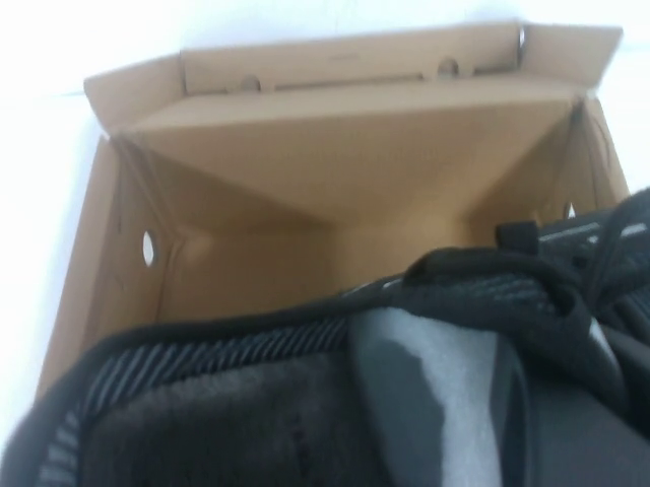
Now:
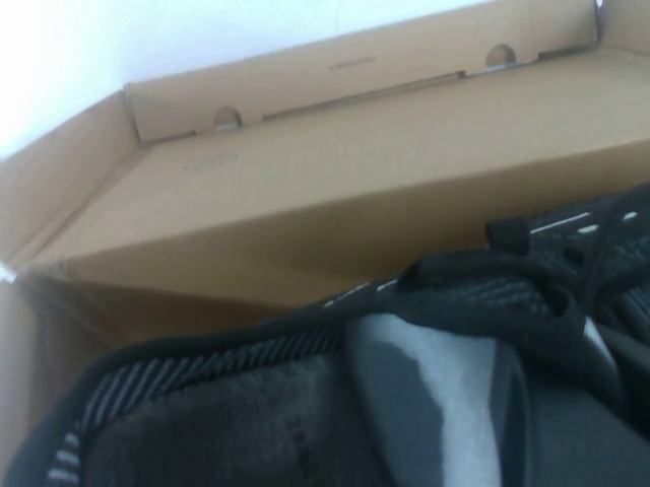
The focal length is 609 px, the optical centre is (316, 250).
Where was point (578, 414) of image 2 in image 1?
on the gripper
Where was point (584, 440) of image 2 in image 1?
on the gripper
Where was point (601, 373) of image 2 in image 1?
on the gripper
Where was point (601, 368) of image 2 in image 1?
on the gripper
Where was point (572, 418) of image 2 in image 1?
on the gripper
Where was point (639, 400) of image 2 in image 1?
on the gripper
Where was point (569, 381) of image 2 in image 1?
on the gripper
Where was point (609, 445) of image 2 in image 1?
on the gripper
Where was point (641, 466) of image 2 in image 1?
on the gripper
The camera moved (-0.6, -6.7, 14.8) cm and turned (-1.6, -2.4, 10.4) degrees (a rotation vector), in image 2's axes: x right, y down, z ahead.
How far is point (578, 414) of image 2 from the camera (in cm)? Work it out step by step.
Same point in image 1: it moves with the camera, so can't triangulate
Estimated depth ~ 8.2 cm
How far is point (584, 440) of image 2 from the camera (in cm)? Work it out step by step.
Same point in image 1: it moves with the camera, so can't triangulate
Estimated depth ~ 7.6 cm
